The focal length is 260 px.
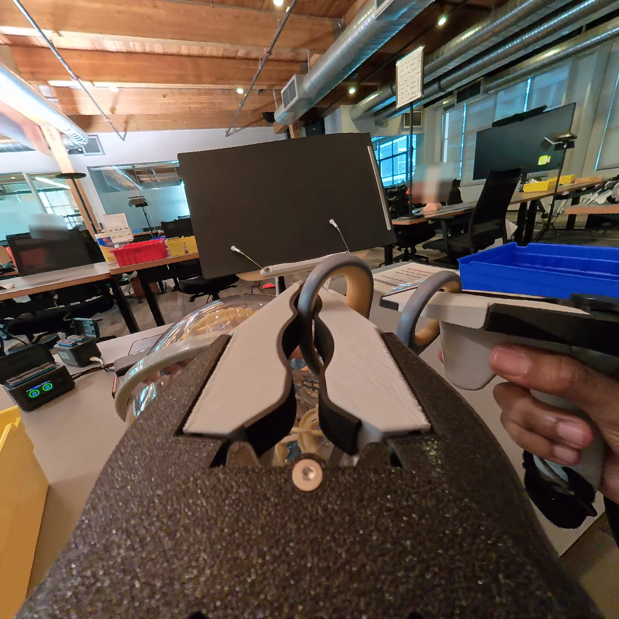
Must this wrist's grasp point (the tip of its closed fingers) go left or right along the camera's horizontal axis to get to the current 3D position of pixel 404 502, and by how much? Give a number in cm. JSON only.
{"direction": "right", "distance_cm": 1.8}

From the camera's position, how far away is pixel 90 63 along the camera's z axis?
3854 mm

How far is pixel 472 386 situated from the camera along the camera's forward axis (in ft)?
0.52

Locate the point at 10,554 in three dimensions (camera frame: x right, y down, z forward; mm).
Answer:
(-235, 193, 204)

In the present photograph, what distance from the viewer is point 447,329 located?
16.2 centimetres

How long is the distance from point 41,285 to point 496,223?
3.25 m

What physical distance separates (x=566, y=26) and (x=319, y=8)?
3495 mm

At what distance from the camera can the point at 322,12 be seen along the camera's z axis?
3.70m

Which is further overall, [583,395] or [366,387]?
[583,395]

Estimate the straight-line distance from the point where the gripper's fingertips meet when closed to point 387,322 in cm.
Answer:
44.9

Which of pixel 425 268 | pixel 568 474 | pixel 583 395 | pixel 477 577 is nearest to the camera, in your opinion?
pixel 477 577

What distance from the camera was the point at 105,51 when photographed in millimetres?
3871

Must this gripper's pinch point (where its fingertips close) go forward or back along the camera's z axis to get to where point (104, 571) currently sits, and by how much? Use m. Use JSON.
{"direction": "back", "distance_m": 0.112}

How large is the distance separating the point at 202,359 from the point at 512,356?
0.499 feet

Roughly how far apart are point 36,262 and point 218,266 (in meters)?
2.36

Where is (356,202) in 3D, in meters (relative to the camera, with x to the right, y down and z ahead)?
(0.114, -0.259, 0.631)

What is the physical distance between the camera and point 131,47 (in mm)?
3887

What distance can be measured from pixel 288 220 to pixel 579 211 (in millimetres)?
1655

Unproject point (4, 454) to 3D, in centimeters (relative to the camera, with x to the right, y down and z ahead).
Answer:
(-26.9, 12.8, 22.9)

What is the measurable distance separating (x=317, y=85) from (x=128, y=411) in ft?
17.48

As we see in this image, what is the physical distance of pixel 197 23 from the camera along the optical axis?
3285 mm

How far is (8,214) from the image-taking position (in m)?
4.72

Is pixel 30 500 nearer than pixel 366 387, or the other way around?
pixel 366 387

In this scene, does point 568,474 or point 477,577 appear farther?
point 568,474

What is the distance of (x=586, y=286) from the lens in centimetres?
40.0

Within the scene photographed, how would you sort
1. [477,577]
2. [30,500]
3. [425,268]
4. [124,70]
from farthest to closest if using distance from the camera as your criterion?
[124,70] → [425,268] → [30,500] → [477,577]

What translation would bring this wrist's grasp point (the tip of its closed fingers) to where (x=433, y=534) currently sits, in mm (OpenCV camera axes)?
(21, 53, -108)
